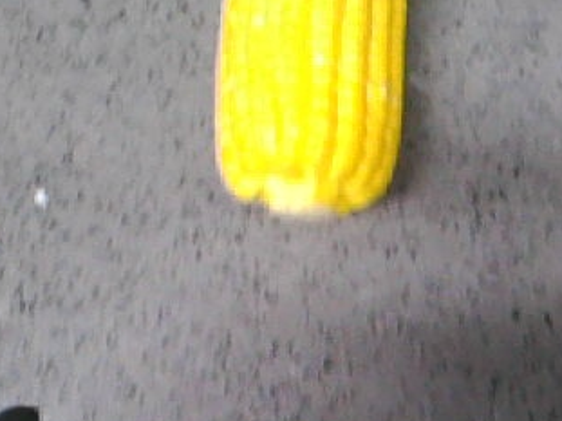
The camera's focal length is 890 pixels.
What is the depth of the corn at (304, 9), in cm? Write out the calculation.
Physical size ≈ 5.0 cm
Edge pixels: (223, 7), (405, 13)
Apparent size = sqrt((405 - 223)^2 + (13 - 7)^2) = 182 px
Distance = focal length * physical size / apparent size = 890 * 5.0 / 182 = 24.5 cm
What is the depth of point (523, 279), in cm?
25.9
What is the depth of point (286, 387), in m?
0.254
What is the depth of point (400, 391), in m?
0.253
